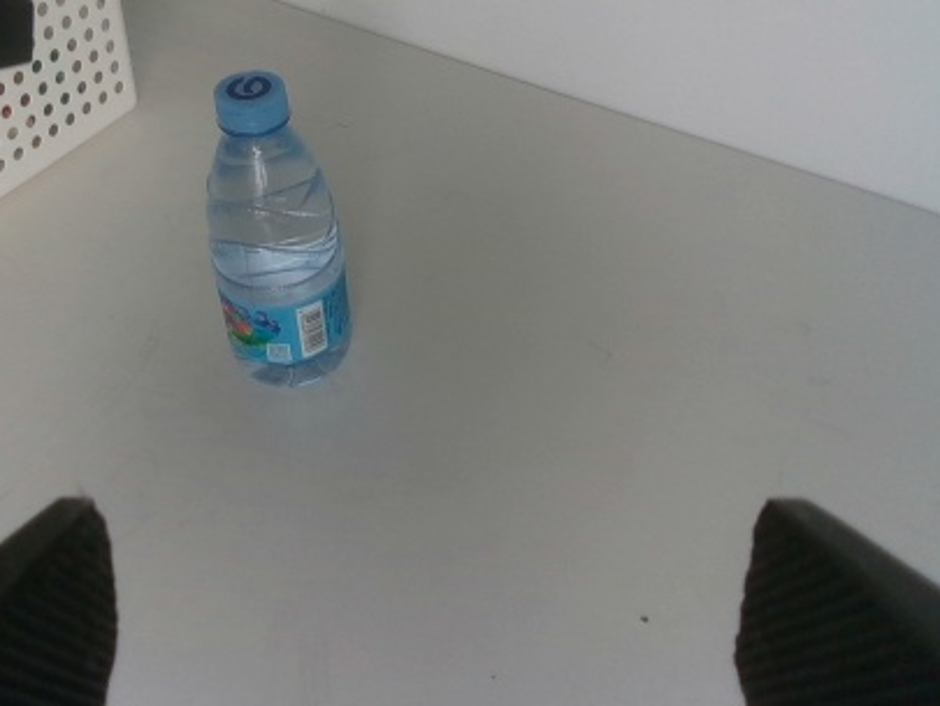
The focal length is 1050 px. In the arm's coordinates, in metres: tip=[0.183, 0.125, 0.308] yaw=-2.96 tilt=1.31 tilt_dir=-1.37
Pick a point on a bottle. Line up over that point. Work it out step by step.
Bottle: pixel (279, 242)
Going straight down, the gripper lands: below the picture
Gap right in the picture ~ -0.061 m
Gap up in the picture ~ 0.323 m
Picture right, in the arm's axes = (cos(yaw), sin(yaw)) = (cos(-2.96), sin(-2.96)) = (-0.984, -0.181)
Picture up, in the arm's axes = (-sin(yaw), cos(yaw)) = (0.181, -0.984)
Move = gap right * picture right + gap up * picture up = -0.061 * (-0.984, -0.181) + 0.323 * (0.181, -0.984) = (0.118, -0.307) m
Target = tip + move = (0.183, 0.125) + (0.118, -0.307) = (0.301, -0.182) m
Distance to move = sqrt(0.118**2 + (-0.307)**2) = 0.329 m
Lined up already (within 0.02 m)? 0.329 >= 0.02, so no
